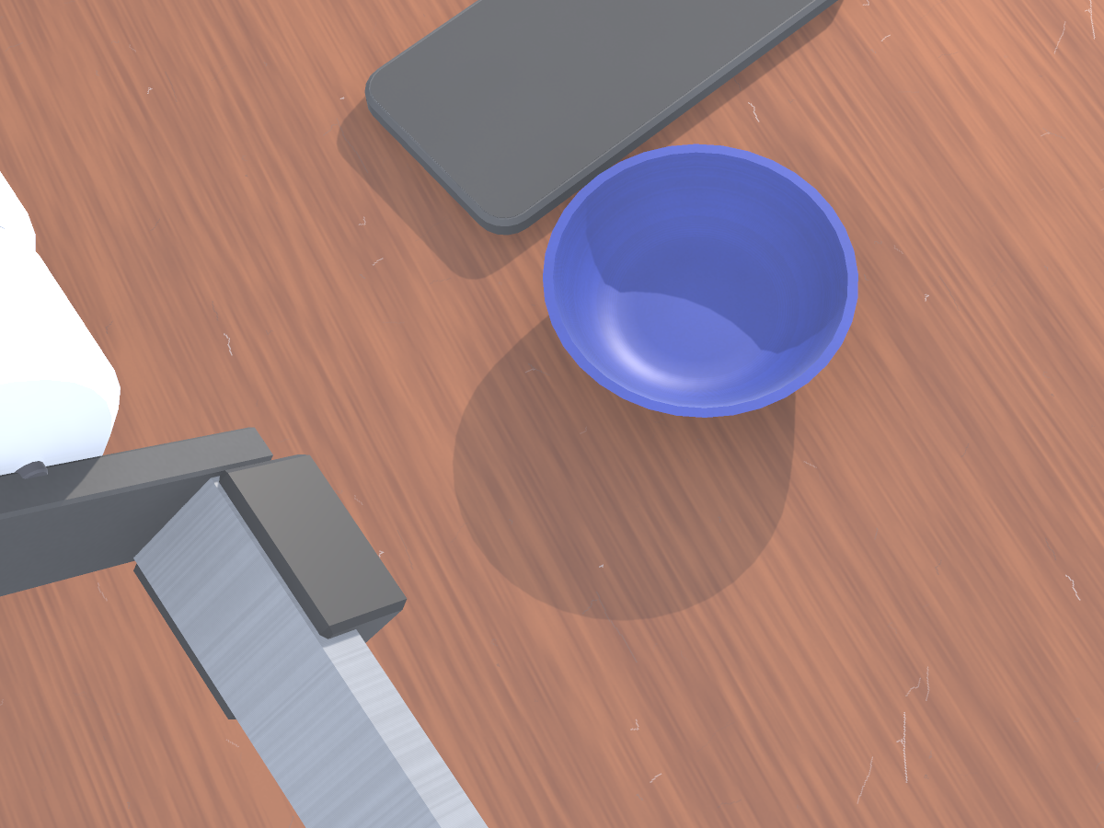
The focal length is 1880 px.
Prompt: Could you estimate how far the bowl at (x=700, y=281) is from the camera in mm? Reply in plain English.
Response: 565 millimetres from the camera.

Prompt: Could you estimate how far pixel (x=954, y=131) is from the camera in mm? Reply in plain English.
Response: 591 millimetres from the camera.

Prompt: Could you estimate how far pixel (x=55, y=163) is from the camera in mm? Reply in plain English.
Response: 595 millimetres from the camera.

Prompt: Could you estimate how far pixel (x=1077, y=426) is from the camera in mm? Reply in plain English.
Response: 545 millimetres from the camera.

